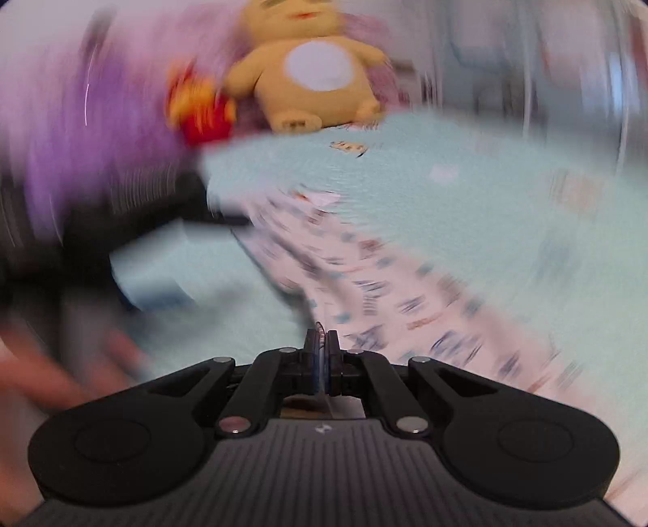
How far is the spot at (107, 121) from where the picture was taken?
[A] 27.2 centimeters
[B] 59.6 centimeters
[B]
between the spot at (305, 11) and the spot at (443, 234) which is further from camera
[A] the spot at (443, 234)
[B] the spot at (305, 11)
[B]
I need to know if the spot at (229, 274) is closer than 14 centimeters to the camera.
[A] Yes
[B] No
[B]
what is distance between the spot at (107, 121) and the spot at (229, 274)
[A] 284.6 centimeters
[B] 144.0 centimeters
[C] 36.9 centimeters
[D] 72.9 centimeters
[D]
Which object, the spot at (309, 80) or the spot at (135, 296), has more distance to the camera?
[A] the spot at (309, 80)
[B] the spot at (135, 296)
[A]
